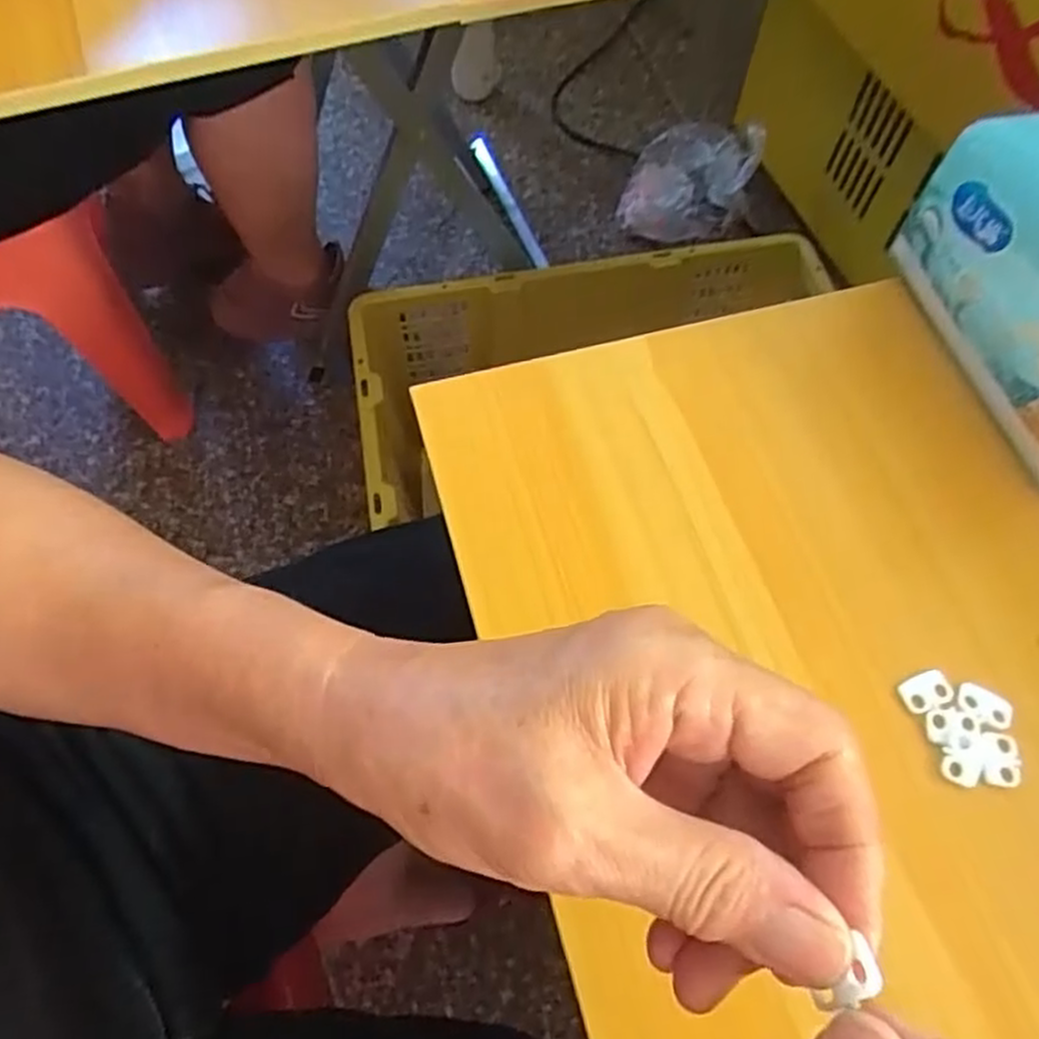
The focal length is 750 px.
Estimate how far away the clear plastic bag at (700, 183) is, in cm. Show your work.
Edges: (621, 229), (763, 129)
Physical size ≈ 25.0 cm
Apparent size = √((763 − 621)² + (229 − 129)²) = 174 px
Depth = focal length × physical size ÷ apparent size = 750 × 25.0 ÷ 174 = 107.8 cm
